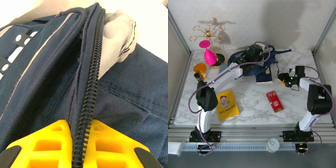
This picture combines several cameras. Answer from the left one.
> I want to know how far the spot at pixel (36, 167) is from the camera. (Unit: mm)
61 mm.
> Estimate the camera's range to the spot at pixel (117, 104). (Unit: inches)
4.2 in.
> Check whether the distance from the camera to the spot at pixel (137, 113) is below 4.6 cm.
No.
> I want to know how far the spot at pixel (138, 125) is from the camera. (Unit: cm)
10.4 cm.
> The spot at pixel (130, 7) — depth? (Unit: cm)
51.0 cm.
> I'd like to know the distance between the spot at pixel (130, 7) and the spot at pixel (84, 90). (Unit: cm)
52.0 cm.
